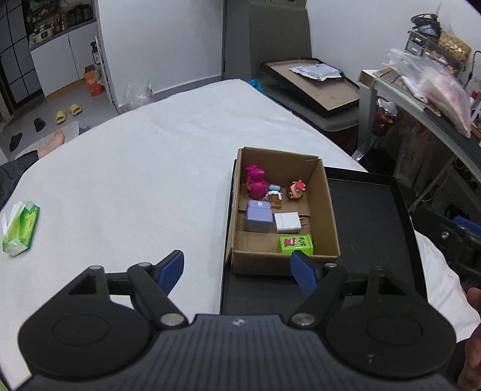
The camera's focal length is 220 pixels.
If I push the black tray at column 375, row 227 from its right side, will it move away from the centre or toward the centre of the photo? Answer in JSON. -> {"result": "toward the centre"}
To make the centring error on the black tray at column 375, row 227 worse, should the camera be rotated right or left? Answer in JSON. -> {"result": "left"}
